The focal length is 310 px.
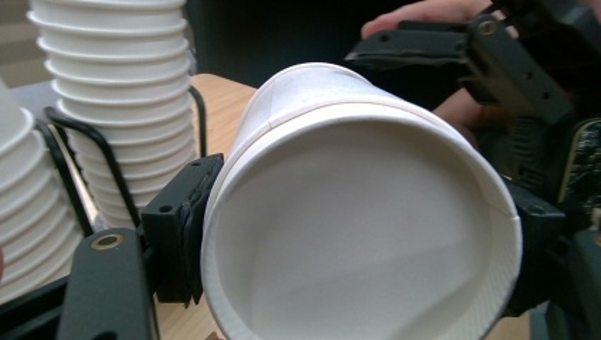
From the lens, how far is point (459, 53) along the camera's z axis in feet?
0.368

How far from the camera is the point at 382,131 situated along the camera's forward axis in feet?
0.212

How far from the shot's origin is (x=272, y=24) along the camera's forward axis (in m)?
1.169

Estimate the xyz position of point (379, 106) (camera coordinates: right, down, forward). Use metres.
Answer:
(0.017, -0.013, 0.064)

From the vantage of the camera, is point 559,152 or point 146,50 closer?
point 559,152

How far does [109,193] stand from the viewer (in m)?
0.228

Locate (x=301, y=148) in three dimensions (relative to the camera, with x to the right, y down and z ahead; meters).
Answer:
(0.000, -0.005, 0.066)

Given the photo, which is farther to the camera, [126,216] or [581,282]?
[126,216]

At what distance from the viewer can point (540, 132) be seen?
11.7cm

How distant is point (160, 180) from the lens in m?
0.235

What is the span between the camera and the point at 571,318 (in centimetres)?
6.4

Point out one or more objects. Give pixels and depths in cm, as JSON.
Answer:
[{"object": "cup", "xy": [362, 234], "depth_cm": 7.2}]

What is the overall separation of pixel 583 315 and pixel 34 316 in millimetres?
111

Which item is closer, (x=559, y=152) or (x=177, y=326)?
(x=559, y=152)

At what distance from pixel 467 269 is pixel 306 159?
0.048 meters

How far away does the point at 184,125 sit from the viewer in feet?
0.771

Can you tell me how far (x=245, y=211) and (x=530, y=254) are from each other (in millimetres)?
68

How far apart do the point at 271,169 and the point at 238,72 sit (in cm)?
138.2
